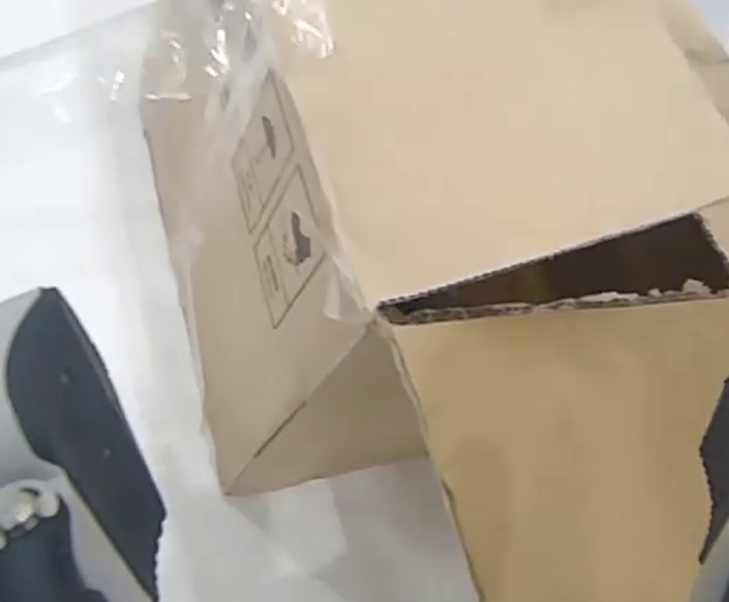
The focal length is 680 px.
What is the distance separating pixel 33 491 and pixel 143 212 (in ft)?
0.954

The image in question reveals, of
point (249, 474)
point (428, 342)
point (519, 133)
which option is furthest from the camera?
point (249, 474)

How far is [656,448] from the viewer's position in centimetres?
19.0

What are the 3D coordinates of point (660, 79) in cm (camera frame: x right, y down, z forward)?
(9.5, -7.1, 21.1)

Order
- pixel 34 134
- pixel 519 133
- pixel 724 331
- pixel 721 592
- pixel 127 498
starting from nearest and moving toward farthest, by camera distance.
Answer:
pixel 721 592 < pixel 127 498 < pixel 519 133 < pixel 724 331 < pixel 34 134

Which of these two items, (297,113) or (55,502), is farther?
(297,113)

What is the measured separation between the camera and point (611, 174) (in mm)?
198

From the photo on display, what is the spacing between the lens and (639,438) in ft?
0.622

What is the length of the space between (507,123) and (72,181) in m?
0.238

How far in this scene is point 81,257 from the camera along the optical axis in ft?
1.075

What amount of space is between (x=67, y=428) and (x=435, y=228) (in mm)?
121

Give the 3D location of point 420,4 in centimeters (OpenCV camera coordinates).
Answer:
(1.8, -9.7, 22.0)

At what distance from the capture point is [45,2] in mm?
399

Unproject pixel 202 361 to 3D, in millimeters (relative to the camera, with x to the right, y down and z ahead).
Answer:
(-72, 27, 308)

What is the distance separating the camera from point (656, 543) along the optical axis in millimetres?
174

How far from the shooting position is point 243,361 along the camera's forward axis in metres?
0.261

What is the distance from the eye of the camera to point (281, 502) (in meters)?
0.307

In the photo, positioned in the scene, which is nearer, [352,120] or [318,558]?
[352,120]

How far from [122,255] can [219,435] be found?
0.108m

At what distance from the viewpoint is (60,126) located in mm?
359

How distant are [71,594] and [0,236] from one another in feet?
0.935

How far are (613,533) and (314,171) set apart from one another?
0.421 feet

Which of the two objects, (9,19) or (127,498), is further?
(9,19)
